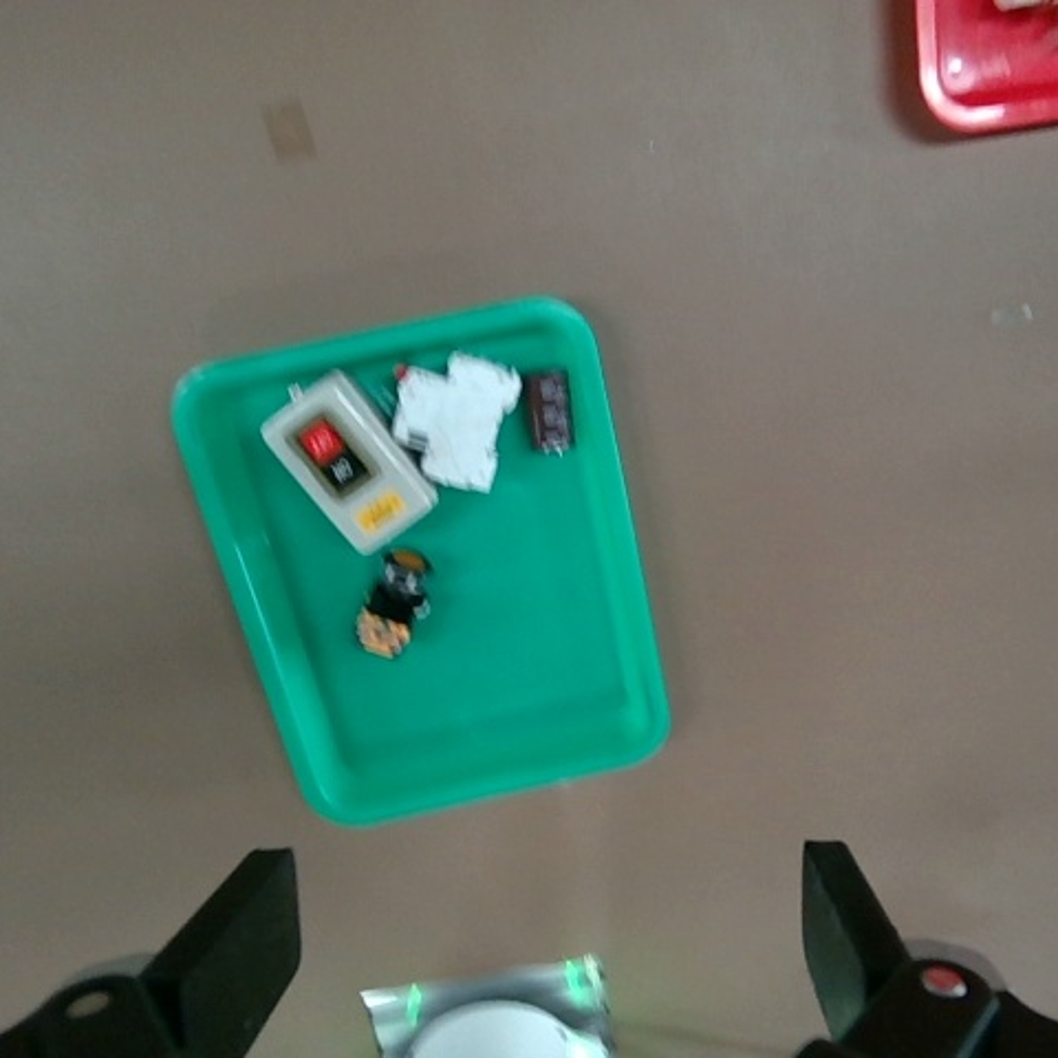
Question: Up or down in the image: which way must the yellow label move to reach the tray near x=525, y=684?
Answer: Down

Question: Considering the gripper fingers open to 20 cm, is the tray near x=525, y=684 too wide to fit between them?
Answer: Yes

